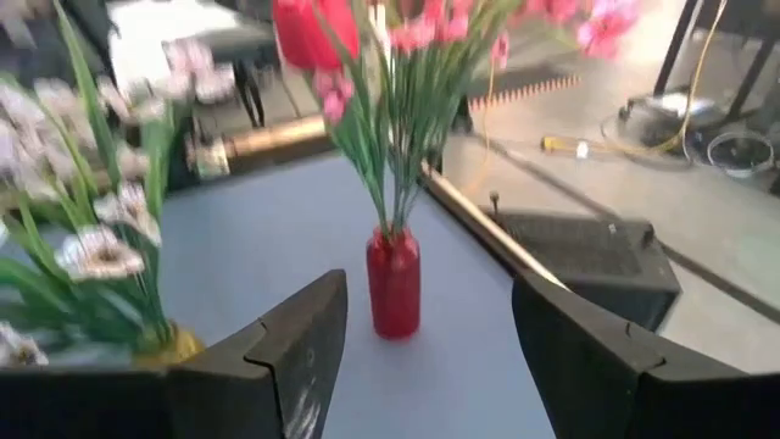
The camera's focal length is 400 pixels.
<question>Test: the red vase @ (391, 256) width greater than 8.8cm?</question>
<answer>no</answer>
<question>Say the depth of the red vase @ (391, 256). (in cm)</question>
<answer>roughly 36.0cm</answer>
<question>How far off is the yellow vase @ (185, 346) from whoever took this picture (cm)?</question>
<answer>roughly 32.6cm</answer>
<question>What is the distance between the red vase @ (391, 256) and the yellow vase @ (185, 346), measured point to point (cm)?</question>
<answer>roughly 18.9cm</answer>
